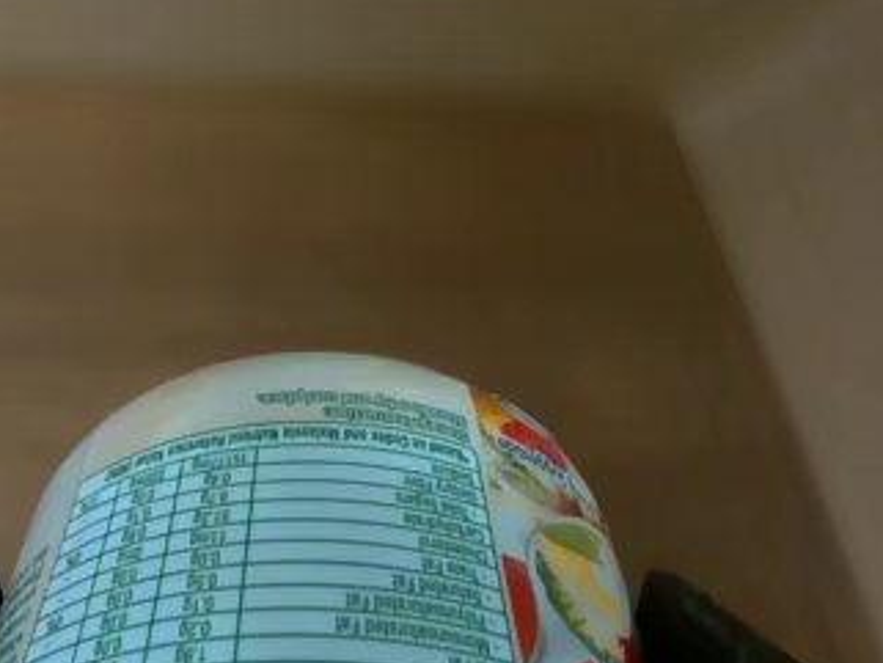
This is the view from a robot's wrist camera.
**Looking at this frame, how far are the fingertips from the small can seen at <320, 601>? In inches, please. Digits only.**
1.1

